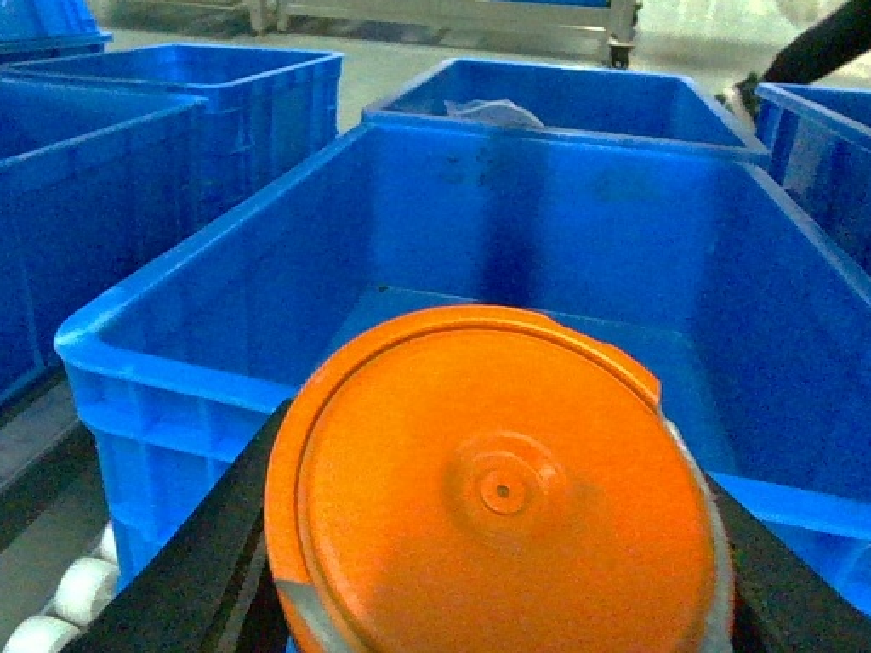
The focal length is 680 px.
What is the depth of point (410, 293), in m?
0.654
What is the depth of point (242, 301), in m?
0.380
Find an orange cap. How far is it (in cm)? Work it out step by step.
Position in the image: (483, 487)
Opposite edges: (267, 479), (696, 479)
Size in pixels = 696 - 267 = 429 px
Real size ≈ 4.1 cm
Distance from the camera = focal length * real size / size in pixels = 680 * 4.1 / 429 = 6.5 cm
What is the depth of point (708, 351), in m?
0.540
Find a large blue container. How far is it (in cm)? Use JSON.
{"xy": [660, 113], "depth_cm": 97.7}
